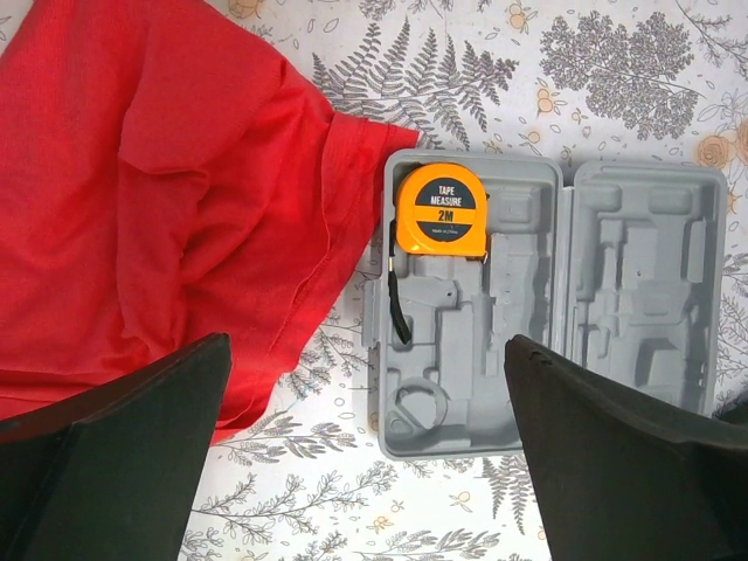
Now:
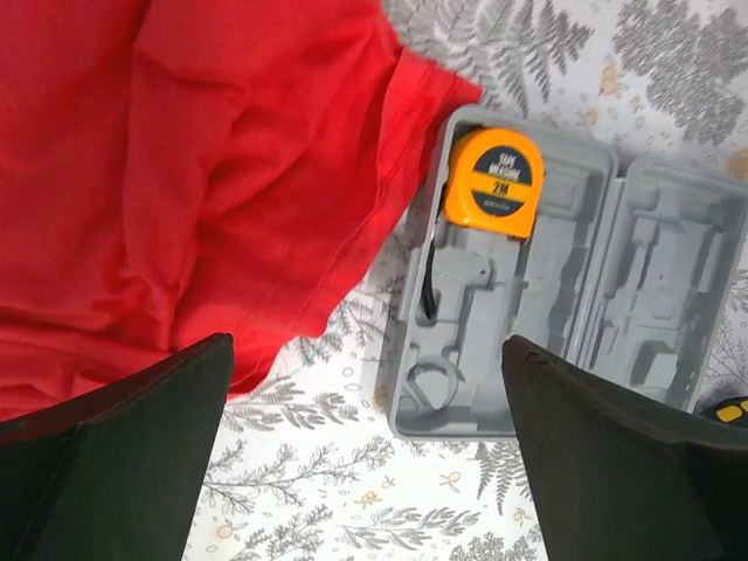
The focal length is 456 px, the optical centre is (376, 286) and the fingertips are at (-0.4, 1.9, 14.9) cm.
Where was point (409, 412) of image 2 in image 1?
[403, 435]
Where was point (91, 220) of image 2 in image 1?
[99, 296]
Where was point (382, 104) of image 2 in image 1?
[321, 163]
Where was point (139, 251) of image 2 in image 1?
[133, 315]
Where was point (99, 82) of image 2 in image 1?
[97, 189]
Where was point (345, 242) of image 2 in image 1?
[301, 284]
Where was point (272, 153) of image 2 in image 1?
[235, 220]
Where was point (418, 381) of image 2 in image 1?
[405, 403]
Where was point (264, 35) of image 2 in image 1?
[208, 130]
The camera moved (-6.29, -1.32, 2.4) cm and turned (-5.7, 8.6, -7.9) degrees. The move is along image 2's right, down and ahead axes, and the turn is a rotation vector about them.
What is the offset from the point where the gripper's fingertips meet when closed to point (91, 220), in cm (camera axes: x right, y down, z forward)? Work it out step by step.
Same point in image 1: (99, 296)
Lens distortion: small
Corrected for the turn = (99, 296) rotated by (5.7, -8.6, 7.9) degrees = (-3, 201)
Shift in x = -3 - 91 = -94 px
Pixels from centre = -3 - 376 = -379 px
Depth = (focal length * move right - pixels from centre * move ahead) / shift = (456 * (-6.29) - (-379) * 2.4) / (-94) = (-2868.24 - (-909.6)) / (-94) = -1958.64 / (-94) = 20.8 cm
Right of the camera ~ -13.1 cm
Down from the camera ~ -3.1 cm
From the fingertips = (right, down, depth) - fingertips = (-13.1, -3.1, 20.8) - (-0.4, 1.9, 14.9) = (-12.7, -5.0, 5.9) cm
Is that point where the fingertips would close? no
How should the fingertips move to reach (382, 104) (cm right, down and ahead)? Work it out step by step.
Same point in image 1: (321, 163)
Lens distortion: small
Corrected for the turn = (321, 163) rotated by (5.7, -8.6, 7.9) degrees = (269, 97)
Shift in x = 269 - 382 = -113 px
Pixels from centre = 269 - 376 = -107 px
Depth = (focal length * move right - pixels from centre * move ahead) / shift = (456 * (-6.29) - (-107) * 2.4) / (-113) = (-2868.24 - (-256.8)) / (-113) = -2611.44 / (-113) = 23.1 cm
Right of the camera = (x - centre x) * depth / focal length = (382 - 376) * 23.1 / 456 = 0.3 cm
Down from the camera = (y - centre y) * depth / focal length = (104 - 286) * 23.1 / 456 = -9.2 cm
From the fingertips = (right, down, depth) - fingertips = (0.3, -9.2, 23.1) - (-0.4, 1.9, 14.9) = (0.7, -11.1, 8.2) cm
Is that point where the fingertips would close? no
